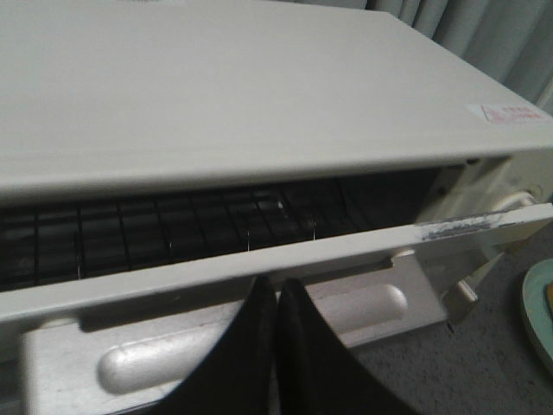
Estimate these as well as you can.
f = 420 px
What direction, left or right, puts the gripper in line with the pale green plate located at (537, 313)? right
Ignoring left-right and up-down, how far ahead of the fingers along the gripper's pointing direction is the pale green plate located at (537, 313) (m)? Number only. 0.217
Which vertical adjustment, up or down in the camera picture, aims the jaws straight at the pale green plate located at (537, 313)? down
